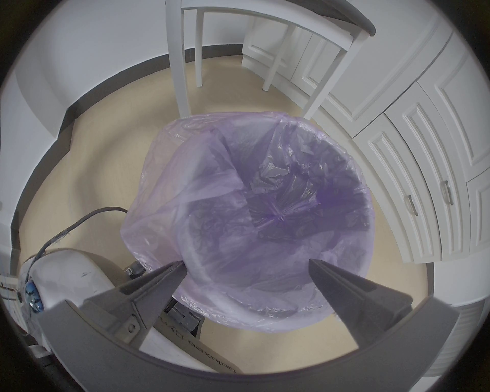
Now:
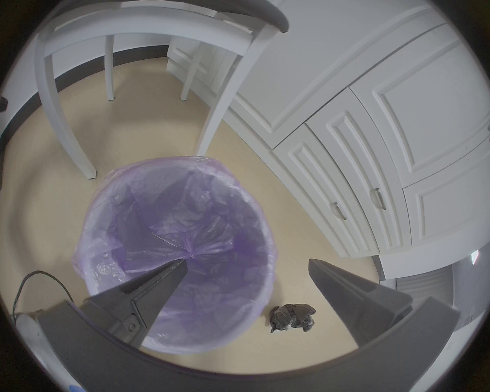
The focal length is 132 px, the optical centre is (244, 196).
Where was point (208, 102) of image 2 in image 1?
[288, 94]
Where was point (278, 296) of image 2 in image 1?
hidden
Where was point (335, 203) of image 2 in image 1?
[409, 196]
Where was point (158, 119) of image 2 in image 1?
[248, 104]
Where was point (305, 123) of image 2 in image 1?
[384, 113]
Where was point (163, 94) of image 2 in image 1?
[247, 84]
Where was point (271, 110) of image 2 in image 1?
[352, 100]
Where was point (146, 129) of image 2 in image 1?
[239, 110]
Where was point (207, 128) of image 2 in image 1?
[310, 107]
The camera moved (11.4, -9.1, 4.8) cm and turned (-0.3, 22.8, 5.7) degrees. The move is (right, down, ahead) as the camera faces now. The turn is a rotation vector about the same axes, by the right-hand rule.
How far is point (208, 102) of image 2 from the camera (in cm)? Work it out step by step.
Same point in image 1: (288, 94)
Lens distortion: too large to triangulate
Depth ~ 54.5 cm
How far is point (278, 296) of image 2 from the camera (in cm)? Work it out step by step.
Same point in image 1: hidden, so can't triangulate
Depth ~ 40.8 cm
